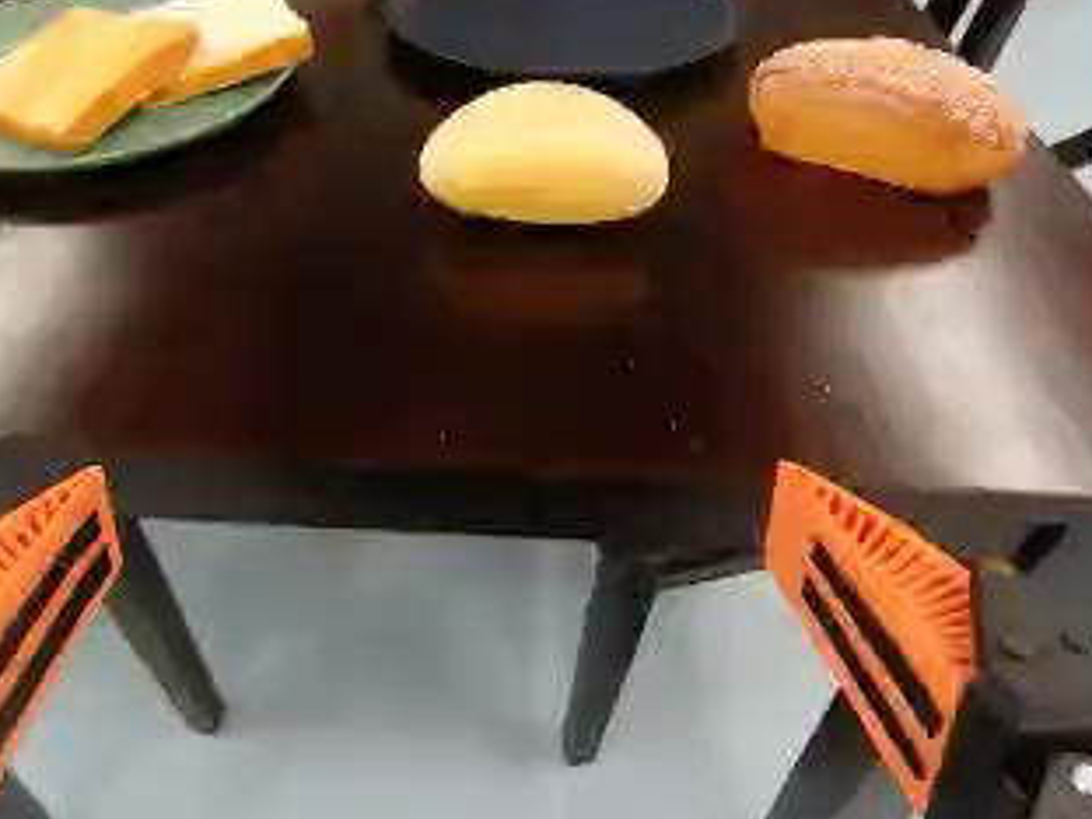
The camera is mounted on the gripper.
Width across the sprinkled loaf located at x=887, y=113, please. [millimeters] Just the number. 71
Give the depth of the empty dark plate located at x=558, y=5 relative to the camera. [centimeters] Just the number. 61.6
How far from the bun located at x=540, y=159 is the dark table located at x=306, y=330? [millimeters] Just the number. 133
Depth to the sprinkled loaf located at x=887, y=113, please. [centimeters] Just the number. 41.4
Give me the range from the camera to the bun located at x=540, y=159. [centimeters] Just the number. 38.3
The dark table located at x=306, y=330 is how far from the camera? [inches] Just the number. 13.9
